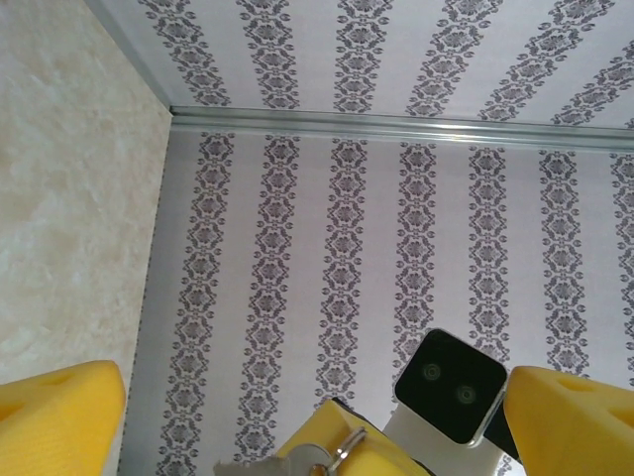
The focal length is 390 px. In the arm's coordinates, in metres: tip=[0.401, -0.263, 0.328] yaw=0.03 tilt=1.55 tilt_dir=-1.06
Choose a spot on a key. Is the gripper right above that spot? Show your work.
Key: at (298, 459)
Where the gripper would land: left of the image
Error right in the image ≈ -0.025 m, after correcting for the viewing angle (in raw pixels, the point is right of the landing spot)
Error up in the image ≈ -0.012 m
Image right, in the arm's axes = (cos(yaw), sin(yaw)) = (cos(0.03), sin(0.03)) = (1.000, 0.030)
Image up, in the arm's axes = (-sin(yaw), cos(yaw)) = (-0.030, 1.000)
Move = error right × image right + error up × image up = -0.025 × (1.000, 0.030) + (-0.012) × (-0.030, 1.000) = (-0.025, -0.013) m
New position = tip + move = (0.401, -0.263) + (-0.025, -0.013) = (0.376, -0.276) m
Distance to move = √((-0.025)² + (-0.013)²) = 0.028 m
Lined up (within 0.02 m)? 0.028 ≥ 0.02, so no
